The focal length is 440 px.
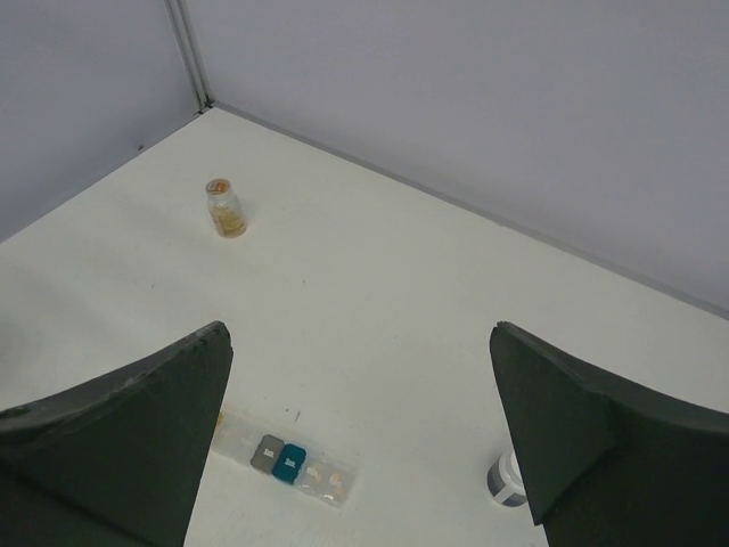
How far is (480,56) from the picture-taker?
633mm

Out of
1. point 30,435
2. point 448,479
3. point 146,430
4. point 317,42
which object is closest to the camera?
point 30,435

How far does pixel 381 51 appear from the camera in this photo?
2.344 ft

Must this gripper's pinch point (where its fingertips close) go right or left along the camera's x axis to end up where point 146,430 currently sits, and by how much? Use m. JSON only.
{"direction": "left", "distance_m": 0.045}

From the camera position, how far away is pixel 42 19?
725 millimetres

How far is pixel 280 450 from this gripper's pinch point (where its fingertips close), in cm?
42.2

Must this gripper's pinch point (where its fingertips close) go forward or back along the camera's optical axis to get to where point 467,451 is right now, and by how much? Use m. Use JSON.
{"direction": "forward", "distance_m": 0.386}

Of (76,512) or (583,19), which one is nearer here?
(76,512)

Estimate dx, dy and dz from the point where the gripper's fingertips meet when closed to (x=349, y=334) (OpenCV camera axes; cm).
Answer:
(-2.3, 6.5, 48.8)

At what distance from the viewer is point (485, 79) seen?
2.131ft

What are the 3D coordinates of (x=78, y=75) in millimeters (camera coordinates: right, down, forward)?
(-530, -369, 806)

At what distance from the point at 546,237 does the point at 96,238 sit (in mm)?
773

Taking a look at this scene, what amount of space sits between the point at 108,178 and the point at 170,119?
23.9cm

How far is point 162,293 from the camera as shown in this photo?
682 millimetres

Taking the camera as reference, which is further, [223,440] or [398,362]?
[398,362]

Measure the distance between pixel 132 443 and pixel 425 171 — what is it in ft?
2.614

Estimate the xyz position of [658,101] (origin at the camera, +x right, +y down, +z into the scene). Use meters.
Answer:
(0.365, -0.218, 0.547)

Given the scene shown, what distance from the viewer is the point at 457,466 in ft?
1.722

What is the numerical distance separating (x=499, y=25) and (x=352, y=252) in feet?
1.269

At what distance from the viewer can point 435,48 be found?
2.171 feet

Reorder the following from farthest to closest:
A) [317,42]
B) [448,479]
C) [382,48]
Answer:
[317,42]
[382,48]
[448,479]

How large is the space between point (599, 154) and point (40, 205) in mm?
990

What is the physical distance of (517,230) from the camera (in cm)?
76.9

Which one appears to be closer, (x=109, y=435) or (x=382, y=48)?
(x=109, y=435)

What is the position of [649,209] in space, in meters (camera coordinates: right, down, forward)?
(0.415, -0.099, 0.643)

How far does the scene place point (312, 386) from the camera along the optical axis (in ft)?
1.929

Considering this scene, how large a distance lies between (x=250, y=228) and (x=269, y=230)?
35mm
